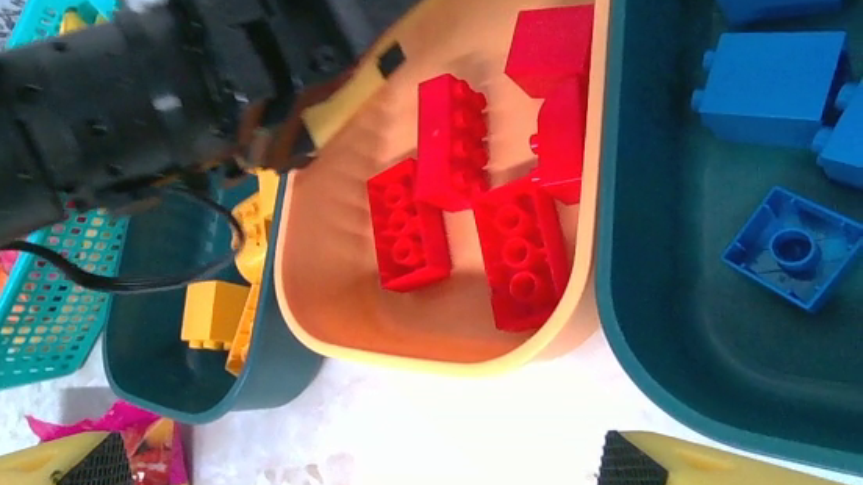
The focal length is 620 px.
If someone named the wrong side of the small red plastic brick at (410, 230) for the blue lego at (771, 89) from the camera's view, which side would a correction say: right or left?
right
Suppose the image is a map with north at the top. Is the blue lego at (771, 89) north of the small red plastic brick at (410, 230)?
yes
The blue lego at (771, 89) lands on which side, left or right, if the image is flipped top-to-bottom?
right
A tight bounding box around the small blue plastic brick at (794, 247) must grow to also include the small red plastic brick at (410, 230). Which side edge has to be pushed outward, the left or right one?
left
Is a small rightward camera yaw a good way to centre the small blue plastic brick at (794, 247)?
yes
